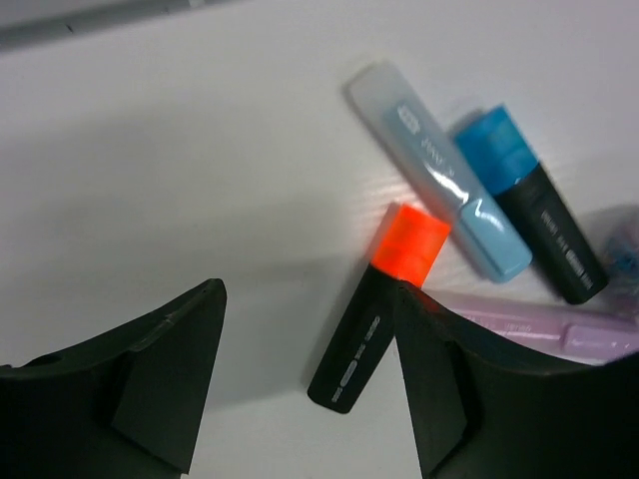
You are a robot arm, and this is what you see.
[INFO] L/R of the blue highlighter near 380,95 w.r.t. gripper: right
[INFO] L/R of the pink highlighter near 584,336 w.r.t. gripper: right
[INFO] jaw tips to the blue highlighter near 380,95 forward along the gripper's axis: 0.09 m
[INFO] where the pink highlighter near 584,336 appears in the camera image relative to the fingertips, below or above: below
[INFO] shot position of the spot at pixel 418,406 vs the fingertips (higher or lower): lower
